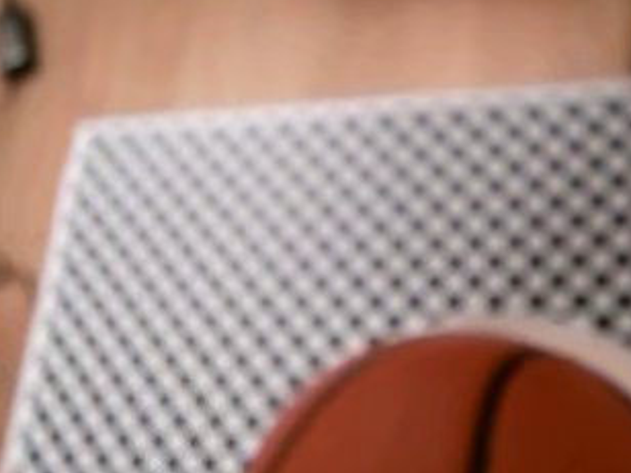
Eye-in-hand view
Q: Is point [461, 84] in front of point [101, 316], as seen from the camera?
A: no
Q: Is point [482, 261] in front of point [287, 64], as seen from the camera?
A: yes
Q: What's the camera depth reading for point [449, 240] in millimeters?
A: 223
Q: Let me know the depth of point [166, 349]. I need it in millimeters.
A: 241
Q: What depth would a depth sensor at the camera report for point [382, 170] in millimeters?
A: 238
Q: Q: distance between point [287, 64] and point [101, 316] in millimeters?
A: 623
